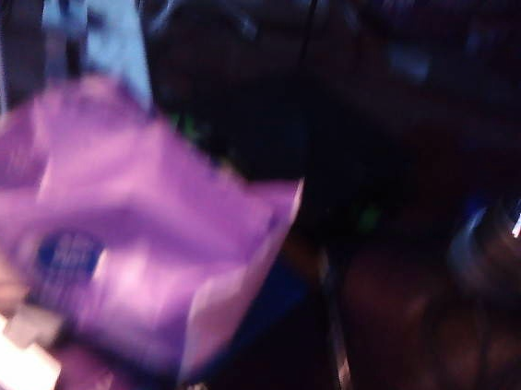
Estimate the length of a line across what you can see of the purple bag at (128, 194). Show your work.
Actual span ≈ 10.2 cm
Edge pixels: (63, 314), (167, 124)
Apparent span = √((167 − 63)² + (314 − 124)²) = 217 px
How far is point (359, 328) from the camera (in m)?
0.269
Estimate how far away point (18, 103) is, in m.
0.253
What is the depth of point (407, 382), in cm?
25.4
